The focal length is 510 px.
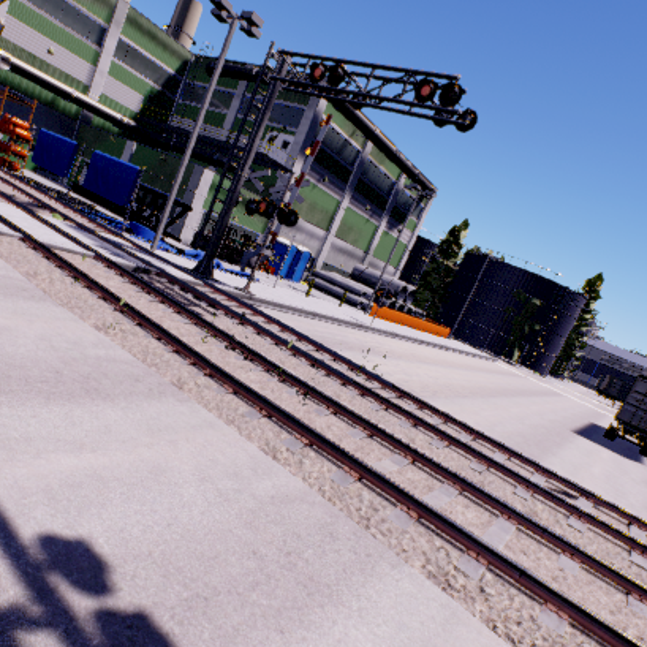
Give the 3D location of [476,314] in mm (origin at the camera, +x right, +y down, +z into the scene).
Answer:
(21663, -1164, 73612)

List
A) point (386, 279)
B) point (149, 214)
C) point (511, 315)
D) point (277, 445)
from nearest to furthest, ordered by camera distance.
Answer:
point (277, 445) → point (149, 214) → point (386, 279) → point (511, 315)

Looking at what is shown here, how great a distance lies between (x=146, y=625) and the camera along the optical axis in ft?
10.7

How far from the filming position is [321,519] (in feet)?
18.7

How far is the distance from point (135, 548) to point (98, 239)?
1615cm

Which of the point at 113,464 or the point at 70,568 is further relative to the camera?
the point at 113,464

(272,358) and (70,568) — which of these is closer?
(70,568)

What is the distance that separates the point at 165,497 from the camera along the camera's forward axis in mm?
4774

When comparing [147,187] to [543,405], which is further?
[147,187]

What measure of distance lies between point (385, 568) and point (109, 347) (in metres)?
5.61

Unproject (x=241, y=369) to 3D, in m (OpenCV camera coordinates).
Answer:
(-1.66, 0.93, 10.00)

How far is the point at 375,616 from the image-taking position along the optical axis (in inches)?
174

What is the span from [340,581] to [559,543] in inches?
176

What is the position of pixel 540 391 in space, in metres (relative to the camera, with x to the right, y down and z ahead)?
(17.09, 5.50, 41.01)

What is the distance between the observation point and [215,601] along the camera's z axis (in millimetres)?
3739

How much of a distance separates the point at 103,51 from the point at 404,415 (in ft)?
138

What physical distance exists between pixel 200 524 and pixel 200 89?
48633 millimetres

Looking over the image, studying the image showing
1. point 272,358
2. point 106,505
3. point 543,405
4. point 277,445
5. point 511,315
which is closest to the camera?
point 106,505

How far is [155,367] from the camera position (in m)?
8.18

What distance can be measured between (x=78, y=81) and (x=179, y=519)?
1772 inches

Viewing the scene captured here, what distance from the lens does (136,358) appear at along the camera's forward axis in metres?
8.28

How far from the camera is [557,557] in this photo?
735 centimetres

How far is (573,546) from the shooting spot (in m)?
7.49
